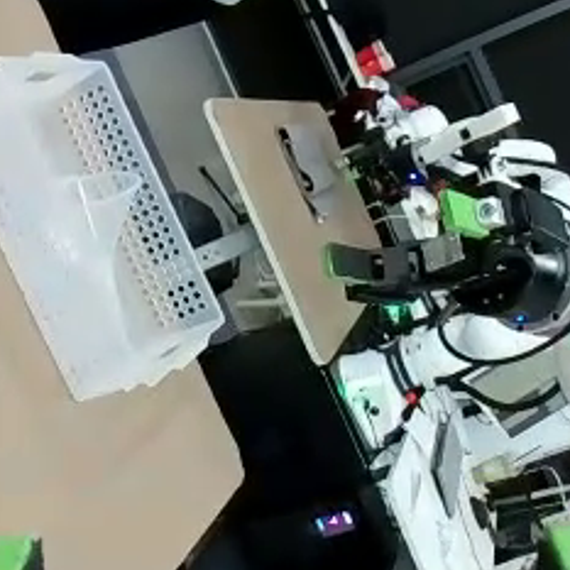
**How long is the white perforated basket?
[A] 76 mm [B] 290 mm [C] 149 mm [D] 39 mm**
B

**i need the depth for the white perforated basket
[A] 319 mm [B] 2997 mm [C] 673 mm [D] 1420 mm**
C

